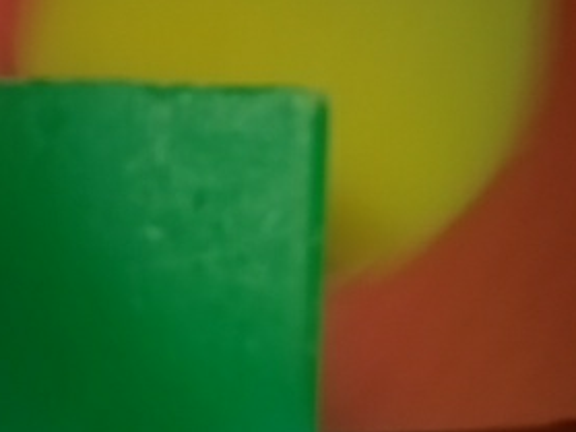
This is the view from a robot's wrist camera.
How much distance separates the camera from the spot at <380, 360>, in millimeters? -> Roughly 120 millimeters from the viewpoint.
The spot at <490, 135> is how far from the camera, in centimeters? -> About 13.0 centimeters from the camera.
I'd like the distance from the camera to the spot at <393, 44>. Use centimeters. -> About 12.3 centimeters from the camera.
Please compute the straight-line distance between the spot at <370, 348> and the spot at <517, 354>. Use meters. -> Estimated: 0.028 meters.
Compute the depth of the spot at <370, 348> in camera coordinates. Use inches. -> Depth: 4.7 inches.
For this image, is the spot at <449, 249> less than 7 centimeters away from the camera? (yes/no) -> No.
